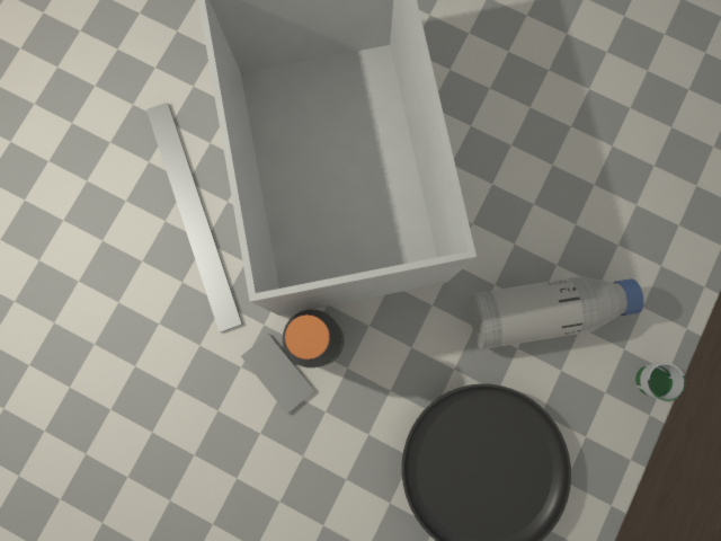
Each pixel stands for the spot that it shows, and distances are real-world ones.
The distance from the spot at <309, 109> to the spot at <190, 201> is 5.4 inches.
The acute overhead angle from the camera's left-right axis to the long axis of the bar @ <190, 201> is 70°.
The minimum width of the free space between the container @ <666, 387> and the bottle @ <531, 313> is 1.7 inches.
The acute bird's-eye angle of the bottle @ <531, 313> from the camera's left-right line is 9°.
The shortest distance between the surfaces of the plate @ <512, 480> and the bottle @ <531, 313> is 1.2 inches.
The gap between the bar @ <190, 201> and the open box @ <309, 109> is 1.3 inches.
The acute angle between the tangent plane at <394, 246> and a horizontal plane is 0°.
